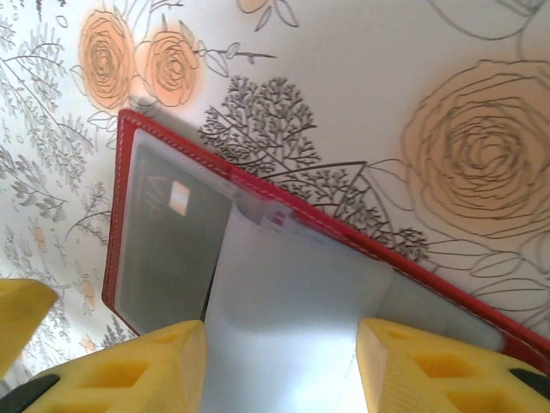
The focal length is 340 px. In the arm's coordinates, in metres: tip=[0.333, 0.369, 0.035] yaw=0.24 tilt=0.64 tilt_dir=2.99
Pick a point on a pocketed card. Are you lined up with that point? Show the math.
Pocketed card: pixel (176, 217)
Spot straight below the gripper: (301, 317)
Error right in the picture: about -0.058 m
Error up in the picture: about 0.023 m
Picture right, in the arm's axes = (cos(yaw), sin(yaw)) = (cos(0.24), sin(0.24)) = (0.971, 0.238)
Picture up, in the arm's axes = (-sin(yaw), cos(yaw)) = (-0.238, 0.971)
Move = error right * picture right + error up * picture up = -0.058 * (0.971, 0.238) + 0.023 * (-0.238, 0.971) = (-0.062, 0.009) m
Goal = tip + move = (0.333, 0.369) + (-0.062, 0.009) = (0.271, 0.378) m
Distance to move = sqrt((-0.062)^2 + 0.009^2) = 0.063 m
Lined up (within 0.02 m)? 0.063 >= 0.02, so no
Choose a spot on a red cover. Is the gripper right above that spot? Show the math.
Red cover: pixel (524, 344)
Spot straight below the gripper: (301, 317)
Error right in the picture: about 0.055 m
Error up in the picture: about 0.006 m (as if seen from straight overhead; perspective puts the point's pixel below the landing spot)
Picture right, in the arm's axes = (cos(yaw), sin(yaw)) = (cos(0.24), sin(0.24)) = (0.971, 0.238)
Picture up, in the arm's axes = (-sin(yaw), cos(yaw)) = (-0.238, 0.971)
Move = error right * picture right + error up * picture up = 0.055 * (0.971, 0.238) + 0.006 * (-0.238, 0.971) = (0.052, 0.019) m
Goal = tip + move = (0.333, 0.369) + (0.052, 0.019) = (0.385, 0.388) m
Distance to move = sqrt(0.052^2 + 0.019^2) = 0.055 m
Lined up (within 0.02 m)? 0.055 >= 0.02, so no
